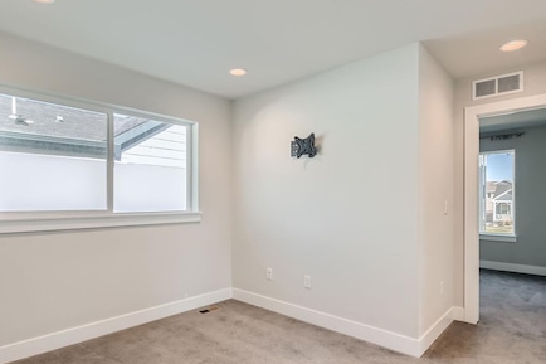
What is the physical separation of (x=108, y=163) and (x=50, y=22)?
3.98 ft

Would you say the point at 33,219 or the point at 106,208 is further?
the point at 106,208

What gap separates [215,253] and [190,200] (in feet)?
2.30

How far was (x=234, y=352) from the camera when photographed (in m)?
2.64

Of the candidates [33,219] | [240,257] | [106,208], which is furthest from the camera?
[240,257]

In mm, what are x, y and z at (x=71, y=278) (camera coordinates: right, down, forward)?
(-1704, 822, 2780)

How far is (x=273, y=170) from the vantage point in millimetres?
3737

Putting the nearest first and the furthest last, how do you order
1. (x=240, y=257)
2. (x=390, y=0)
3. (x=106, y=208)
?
1. (x=390, y=0)
2. (x=106, y=208)
3. (x=240, y=257)

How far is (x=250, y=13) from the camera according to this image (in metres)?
2.32

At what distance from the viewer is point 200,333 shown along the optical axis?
9.84 feet

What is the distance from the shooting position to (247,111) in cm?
406

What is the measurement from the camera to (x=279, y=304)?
141 inches

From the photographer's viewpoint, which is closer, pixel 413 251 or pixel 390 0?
pixel 390 0

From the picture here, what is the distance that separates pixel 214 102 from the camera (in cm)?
406

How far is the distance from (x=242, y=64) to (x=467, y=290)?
10.2 feet

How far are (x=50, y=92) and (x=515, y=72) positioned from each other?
159 inches

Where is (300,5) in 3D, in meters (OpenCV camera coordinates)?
(0.17, -1.12, 2.23)

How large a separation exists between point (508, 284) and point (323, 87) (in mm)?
4167

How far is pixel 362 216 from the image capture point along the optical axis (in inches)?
117

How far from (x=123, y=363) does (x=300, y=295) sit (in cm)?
172

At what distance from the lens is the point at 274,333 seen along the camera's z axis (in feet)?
9.90

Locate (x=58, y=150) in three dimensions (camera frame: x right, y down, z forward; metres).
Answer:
(-1.82, -0.26, 2.86)

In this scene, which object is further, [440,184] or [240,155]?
[240,155]
